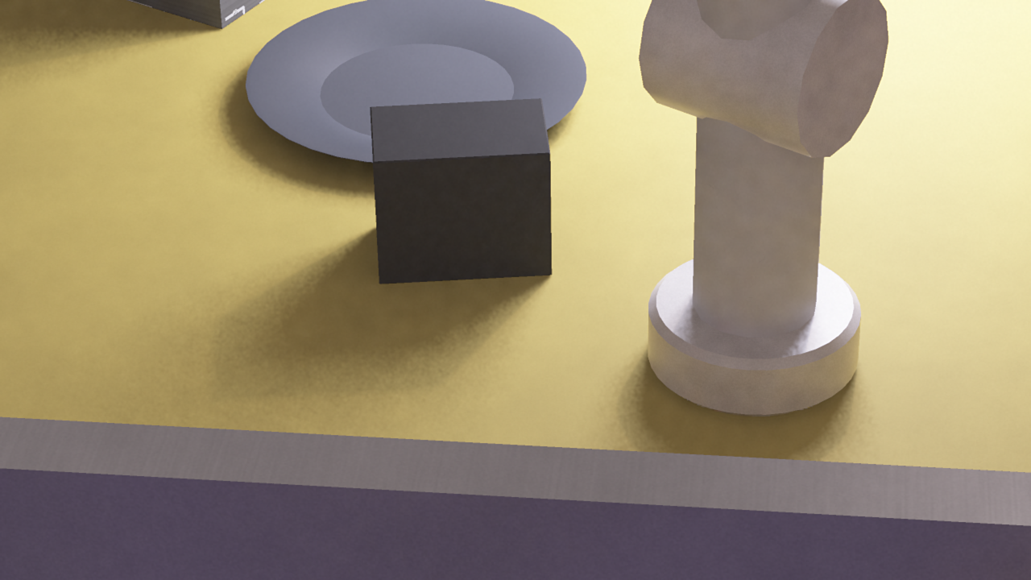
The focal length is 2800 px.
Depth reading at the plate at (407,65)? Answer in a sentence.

Its depth is about 5.5 feet.

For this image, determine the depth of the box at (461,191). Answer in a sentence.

Its depth is about 4.8 feet.

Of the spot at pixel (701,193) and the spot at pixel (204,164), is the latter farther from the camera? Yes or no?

yes

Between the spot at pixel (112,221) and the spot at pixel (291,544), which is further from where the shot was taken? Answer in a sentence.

The spot at pixel (112,221) lies farther out.

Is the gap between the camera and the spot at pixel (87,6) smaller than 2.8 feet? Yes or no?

no

